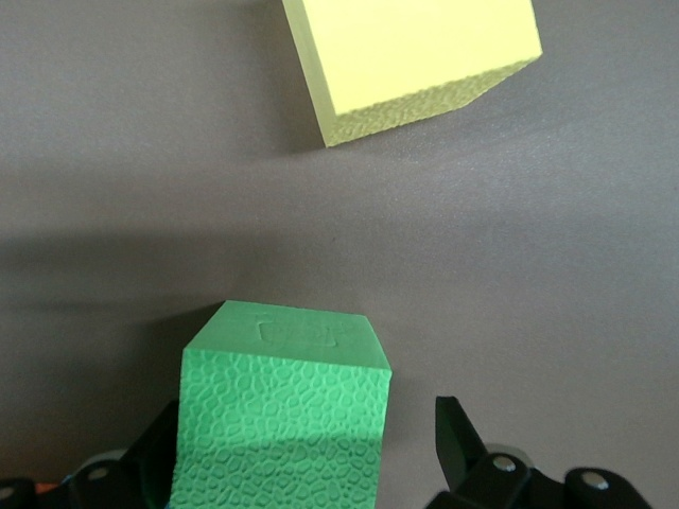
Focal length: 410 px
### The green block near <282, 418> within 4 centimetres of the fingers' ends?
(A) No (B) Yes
A

